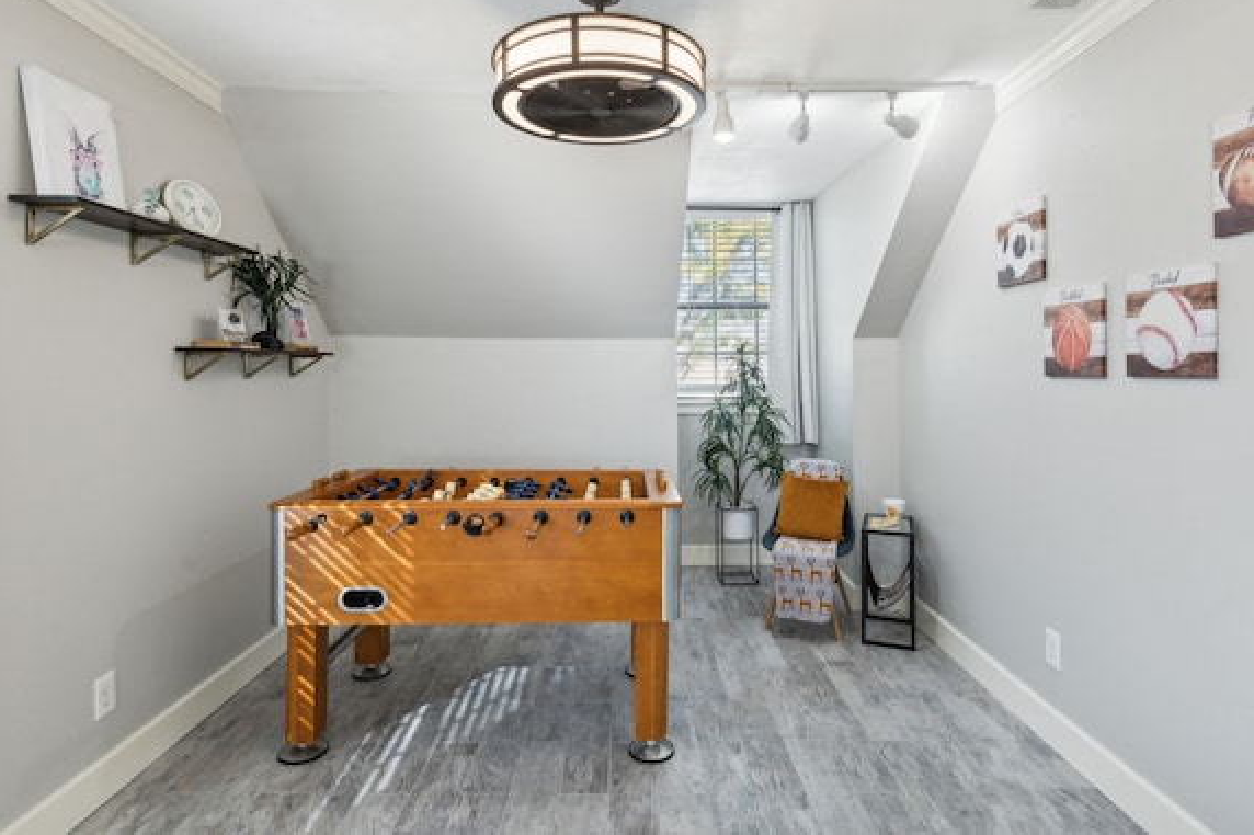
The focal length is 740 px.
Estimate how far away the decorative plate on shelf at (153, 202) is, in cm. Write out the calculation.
Edges: (133, 211), (169, 211)
Real size ≈ 12.9 cm
Size in the image = 169 - 133 = 36 px
Depth = focal length * real size / size in the image = 740 * 12.9 / 36 = 265.2 cm
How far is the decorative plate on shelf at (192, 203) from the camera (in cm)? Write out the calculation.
Edges: (161, 190), (223, 224)
Real size ≈ 27.7 cm
Size in the image = sqrt((223 - 161)^2 + (224 - 190)^2) = 71 px
Depth = focal length * real size / size in the image = 740 * 27.7 / 71 = 288.7 cm
